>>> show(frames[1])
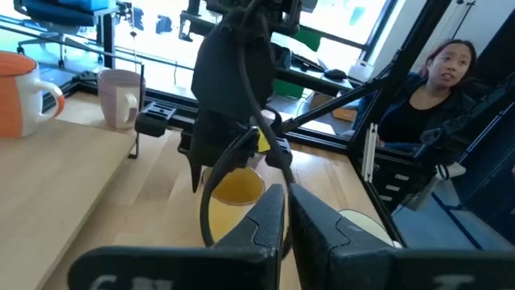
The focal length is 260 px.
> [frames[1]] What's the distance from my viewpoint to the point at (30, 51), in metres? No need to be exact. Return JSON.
{"value_m": 2.5}
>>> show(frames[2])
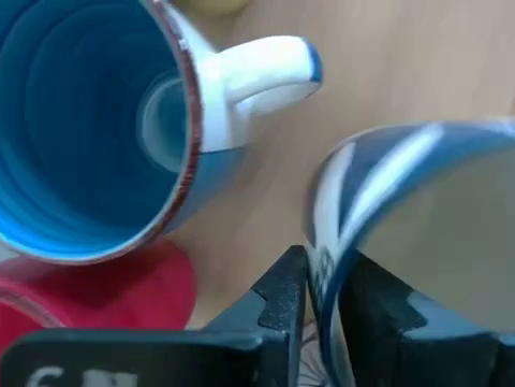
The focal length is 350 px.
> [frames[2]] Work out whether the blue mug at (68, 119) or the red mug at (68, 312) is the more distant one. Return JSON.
{"value": "blue mug"}
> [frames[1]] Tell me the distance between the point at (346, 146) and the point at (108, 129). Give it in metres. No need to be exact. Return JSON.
{"value_m": 0.6}
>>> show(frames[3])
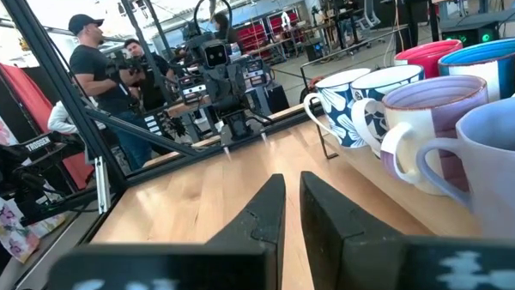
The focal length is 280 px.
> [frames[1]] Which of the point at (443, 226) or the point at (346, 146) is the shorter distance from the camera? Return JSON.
{"value": "point at (346, 146)"}
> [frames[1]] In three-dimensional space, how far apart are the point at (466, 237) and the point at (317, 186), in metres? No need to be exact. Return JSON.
{"value_m": 2.2}
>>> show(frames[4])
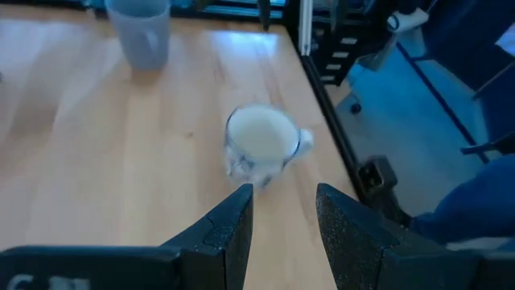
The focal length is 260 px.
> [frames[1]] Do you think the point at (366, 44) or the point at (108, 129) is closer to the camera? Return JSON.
{"value": "point at (108, 129)"}
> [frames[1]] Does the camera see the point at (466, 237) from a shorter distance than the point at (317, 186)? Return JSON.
{"value": false}
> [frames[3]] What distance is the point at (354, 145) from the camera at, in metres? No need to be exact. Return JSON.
{"value_m": 0.4}
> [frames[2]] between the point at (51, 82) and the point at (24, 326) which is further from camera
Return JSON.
{"value": "point at (24, 326)"}
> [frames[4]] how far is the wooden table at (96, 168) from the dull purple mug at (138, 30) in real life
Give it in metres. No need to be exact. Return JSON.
{"value_m": 0.2}
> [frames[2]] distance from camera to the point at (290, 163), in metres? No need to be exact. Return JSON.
{"value_m": 0.2}
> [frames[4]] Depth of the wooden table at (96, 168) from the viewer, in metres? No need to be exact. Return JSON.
{"value_m": 0.3}
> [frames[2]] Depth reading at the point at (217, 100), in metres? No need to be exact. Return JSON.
{"value_m": 0.1}
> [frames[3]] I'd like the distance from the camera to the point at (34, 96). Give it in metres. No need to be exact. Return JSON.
{"value_m": 3.1}
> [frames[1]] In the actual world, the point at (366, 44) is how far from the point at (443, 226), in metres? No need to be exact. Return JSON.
{"value_m": 2.3}
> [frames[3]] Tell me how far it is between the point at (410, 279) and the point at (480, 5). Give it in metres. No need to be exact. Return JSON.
{"value_m": 5.0}
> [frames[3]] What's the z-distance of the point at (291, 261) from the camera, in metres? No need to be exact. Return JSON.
{"value_m": 0.3}
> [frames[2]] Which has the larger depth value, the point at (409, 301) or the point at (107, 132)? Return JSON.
{"value": "point at (107, 132)"}
